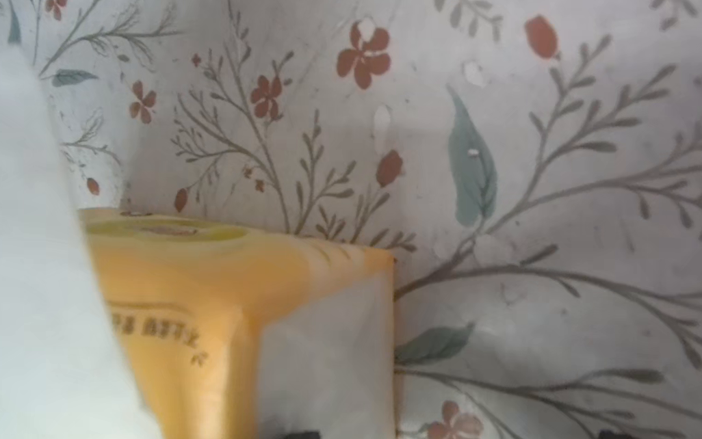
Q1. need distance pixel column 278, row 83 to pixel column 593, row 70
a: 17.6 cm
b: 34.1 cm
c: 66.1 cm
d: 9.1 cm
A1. d: 9.1 cm

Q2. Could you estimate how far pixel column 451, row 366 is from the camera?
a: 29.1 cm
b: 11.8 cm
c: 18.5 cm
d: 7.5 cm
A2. b: 11.8 cm

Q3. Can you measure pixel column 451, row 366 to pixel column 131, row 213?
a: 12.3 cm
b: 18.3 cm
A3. a: 12.3 cm

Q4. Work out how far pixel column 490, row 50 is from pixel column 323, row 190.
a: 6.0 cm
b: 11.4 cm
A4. a: 6.0 cm

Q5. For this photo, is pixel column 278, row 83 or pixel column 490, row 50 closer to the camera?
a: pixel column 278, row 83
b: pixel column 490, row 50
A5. b: pixel column 490, row 50

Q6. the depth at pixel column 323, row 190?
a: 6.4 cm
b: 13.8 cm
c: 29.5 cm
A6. b: 13.8 cm

